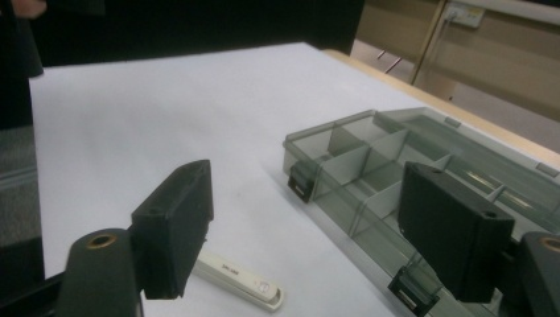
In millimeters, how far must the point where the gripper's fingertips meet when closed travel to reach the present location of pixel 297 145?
163

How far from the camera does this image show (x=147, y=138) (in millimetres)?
311

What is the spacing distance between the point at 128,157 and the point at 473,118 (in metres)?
0.508

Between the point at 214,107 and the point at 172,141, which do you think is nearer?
the point at 172,141

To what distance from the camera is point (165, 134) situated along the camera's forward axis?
12.61 inches

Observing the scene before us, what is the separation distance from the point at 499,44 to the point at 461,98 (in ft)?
2.879

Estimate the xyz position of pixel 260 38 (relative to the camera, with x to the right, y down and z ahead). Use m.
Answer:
(-0.048, -0.307, 0.737)

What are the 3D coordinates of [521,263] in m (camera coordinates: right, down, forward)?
(0.054, 0.024, 0.064)

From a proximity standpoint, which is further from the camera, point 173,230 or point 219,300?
point 219,300

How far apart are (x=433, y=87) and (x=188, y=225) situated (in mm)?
1948

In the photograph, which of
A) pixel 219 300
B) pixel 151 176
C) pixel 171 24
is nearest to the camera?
pixel 219 300

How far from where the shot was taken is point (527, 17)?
3.753 feet

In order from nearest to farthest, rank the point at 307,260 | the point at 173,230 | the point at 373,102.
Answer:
1. the point at 173,230
2. the point at 307,260
3. the point at 373,102

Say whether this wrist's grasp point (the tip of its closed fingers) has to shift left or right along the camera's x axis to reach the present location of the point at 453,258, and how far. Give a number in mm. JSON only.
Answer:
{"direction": "right", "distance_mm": 38}

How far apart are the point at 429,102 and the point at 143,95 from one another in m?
0.461

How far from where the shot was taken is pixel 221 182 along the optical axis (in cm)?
26.6

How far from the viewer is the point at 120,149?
0.290 meters

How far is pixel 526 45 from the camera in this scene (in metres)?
1.178

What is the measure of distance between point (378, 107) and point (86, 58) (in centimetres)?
49.6

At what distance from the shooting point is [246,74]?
0.474 meters

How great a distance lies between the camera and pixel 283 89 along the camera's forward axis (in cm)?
44.3

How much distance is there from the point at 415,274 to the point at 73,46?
58.1cm

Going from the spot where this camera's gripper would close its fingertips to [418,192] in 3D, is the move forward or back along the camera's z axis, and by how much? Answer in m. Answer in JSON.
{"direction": "back", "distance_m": 0.020}

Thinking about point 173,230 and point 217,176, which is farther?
point 217,176

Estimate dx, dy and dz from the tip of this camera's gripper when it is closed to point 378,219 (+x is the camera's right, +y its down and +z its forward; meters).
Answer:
(0.058, 0.035, 0.080)

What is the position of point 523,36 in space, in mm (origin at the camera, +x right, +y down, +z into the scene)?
(1008, -504, 1178)

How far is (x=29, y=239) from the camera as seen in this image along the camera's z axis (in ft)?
0.661
